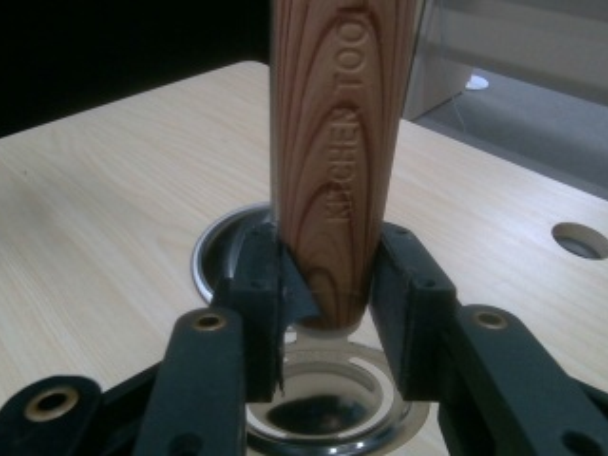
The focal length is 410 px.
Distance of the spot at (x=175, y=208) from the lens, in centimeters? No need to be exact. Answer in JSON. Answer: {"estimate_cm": 39}
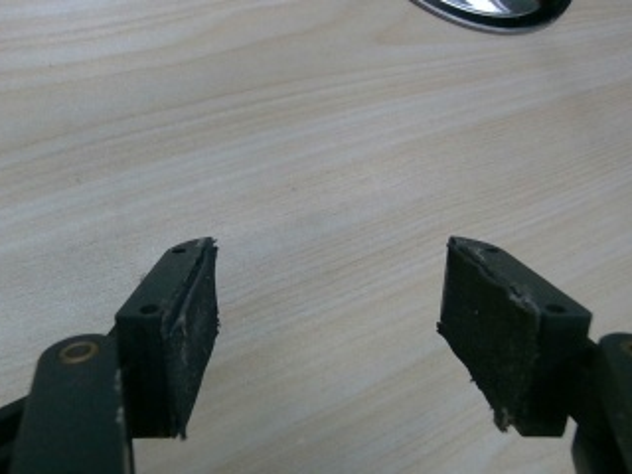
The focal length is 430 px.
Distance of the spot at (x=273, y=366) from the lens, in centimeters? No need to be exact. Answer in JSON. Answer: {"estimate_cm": 14}
